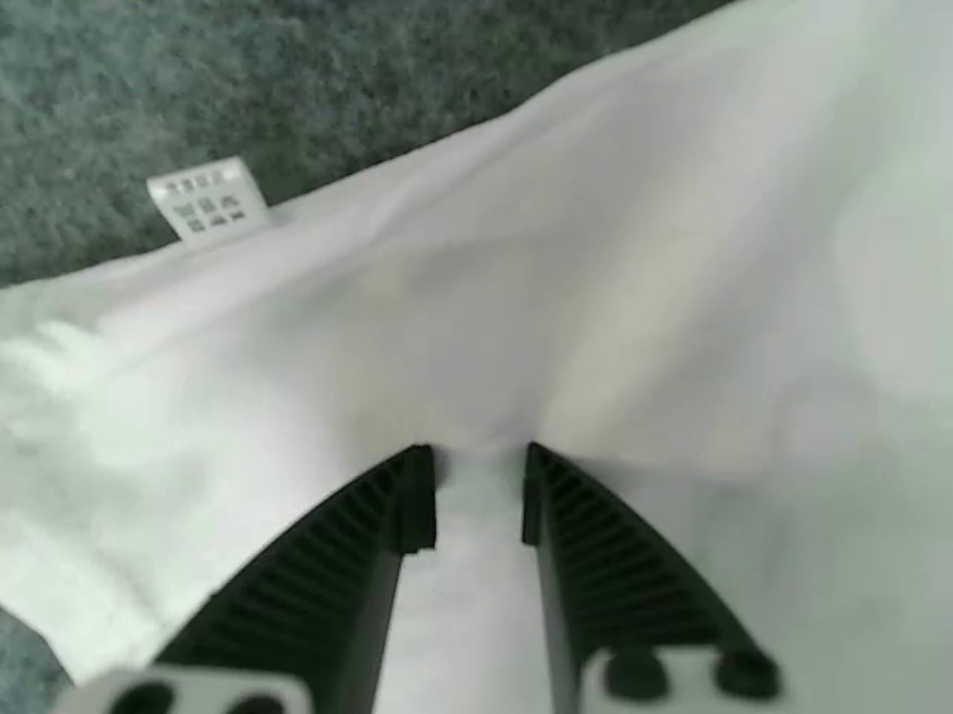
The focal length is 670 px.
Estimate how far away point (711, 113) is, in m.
0.135
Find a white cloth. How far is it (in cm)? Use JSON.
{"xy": [673, 274], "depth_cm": 14.2}
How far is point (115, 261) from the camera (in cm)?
14.3
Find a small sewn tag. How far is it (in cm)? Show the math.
Location: (210, 201)
Endpoints: (164, 215), (259, 190)
Size in pixels = sqrt((259 - 164)**2 + (215 - 190)**2) = 98 px
Real size ~ 1.9 cm
Distance from the camera = focal length * real size / size in pixels = 670 * 1.9 / 98 = 13.0 cm
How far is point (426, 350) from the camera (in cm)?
14.5
